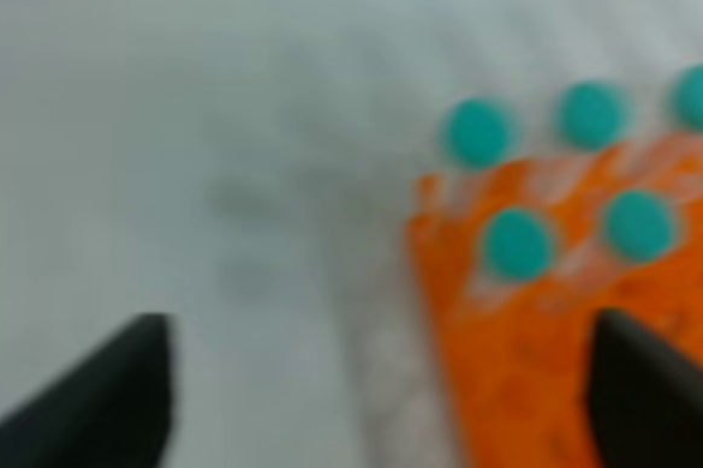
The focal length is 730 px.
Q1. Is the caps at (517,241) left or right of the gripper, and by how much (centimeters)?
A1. 3.9 centimeters to the right

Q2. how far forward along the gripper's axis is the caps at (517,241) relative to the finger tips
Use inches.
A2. 2.9 inches

